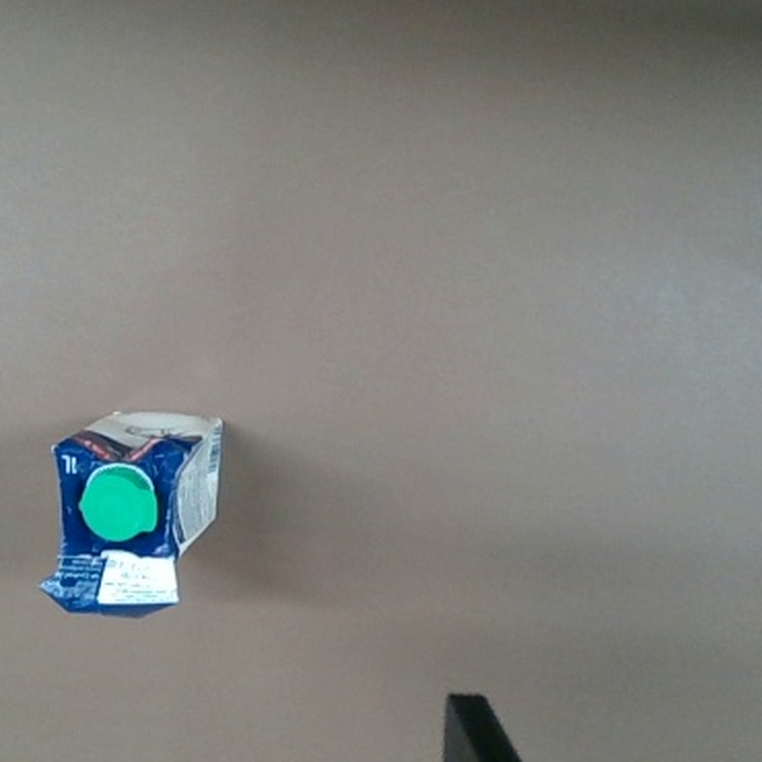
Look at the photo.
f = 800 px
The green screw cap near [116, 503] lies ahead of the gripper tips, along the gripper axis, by 7 inches.
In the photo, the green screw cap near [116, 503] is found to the left of the gripper.
